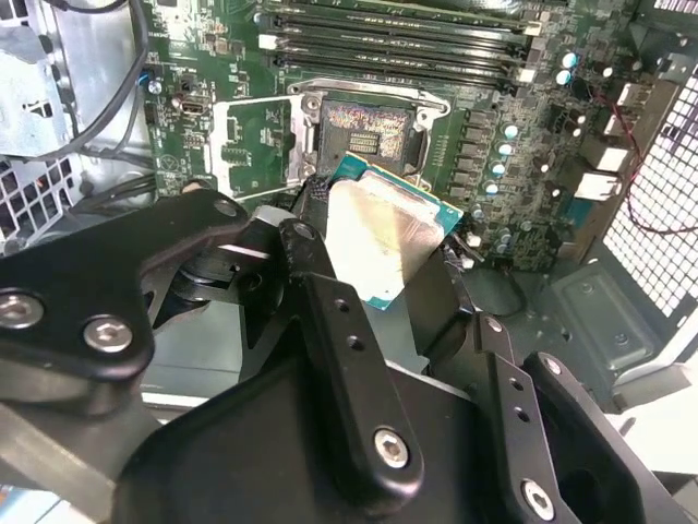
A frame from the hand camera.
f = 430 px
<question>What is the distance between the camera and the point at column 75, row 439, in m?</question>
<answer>About 0.055 meters.</answer>
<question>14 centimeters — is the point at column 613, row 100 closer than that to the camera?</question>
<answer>no</answer>
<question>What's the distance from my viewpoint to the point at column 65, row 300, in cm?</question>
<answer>Maybe 6.1 centimeters.</answer>
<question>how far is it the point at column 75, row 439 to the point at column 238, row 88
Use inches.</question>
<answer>10.0 inches</answer>
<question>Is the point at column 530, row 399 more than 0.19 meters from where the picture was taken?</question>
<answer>no</answer>
